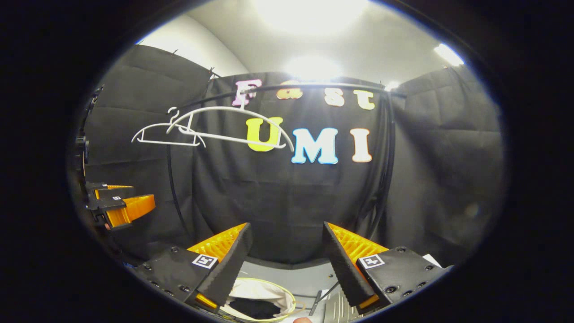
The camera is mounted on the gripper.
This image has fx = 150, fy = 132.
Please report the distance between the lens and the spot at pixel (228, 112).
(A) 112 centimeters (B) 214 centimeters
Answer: (A)
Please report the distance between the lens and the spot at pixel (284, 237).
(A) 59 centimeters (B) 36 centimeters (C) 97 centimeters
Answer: (C)
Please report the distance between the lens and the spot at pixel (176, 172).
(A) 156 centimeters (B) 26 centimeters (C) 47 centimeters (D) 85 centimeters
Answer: (D)
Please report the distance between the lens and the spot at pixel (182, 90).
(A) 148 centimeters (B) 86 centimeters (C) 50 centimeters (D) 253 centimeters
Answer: (B)
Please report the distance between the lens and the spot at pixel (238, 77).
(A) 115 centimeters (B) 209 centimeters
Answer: (A)
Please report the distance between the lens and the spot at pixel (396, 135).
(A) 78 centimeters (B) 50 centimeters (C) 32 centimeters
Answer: (A)
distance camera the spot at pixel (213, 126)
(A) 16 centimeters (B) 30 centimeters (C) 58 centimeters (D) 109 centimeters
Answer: (D)
